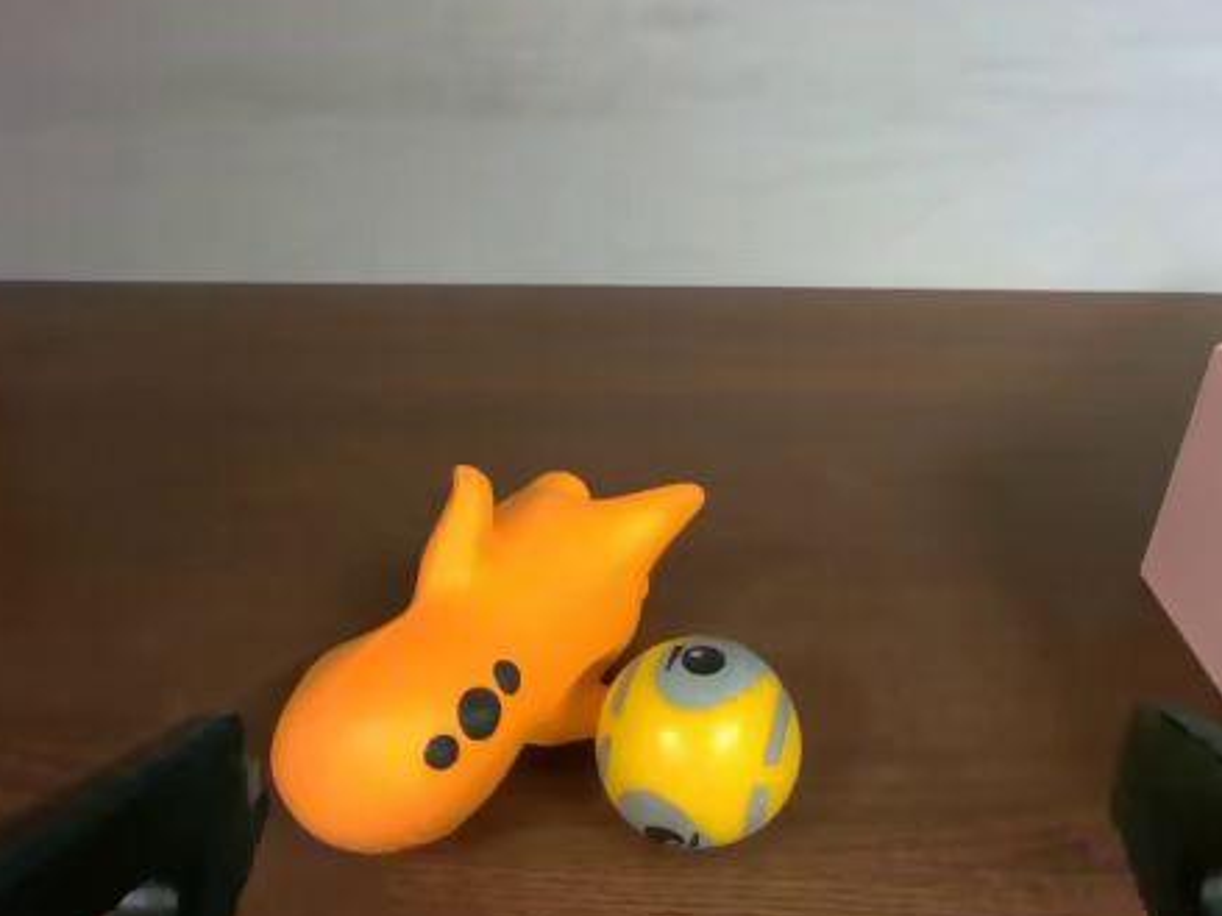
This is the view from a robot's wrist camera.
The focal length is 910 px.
Someone wants to drag the orange toy to the yellow ball. Do they drag it right or left in the picture?
Right.
Suppose the fingers open to 4 cm. Is the yellow ball narrow enough to slip between them?
Nope.
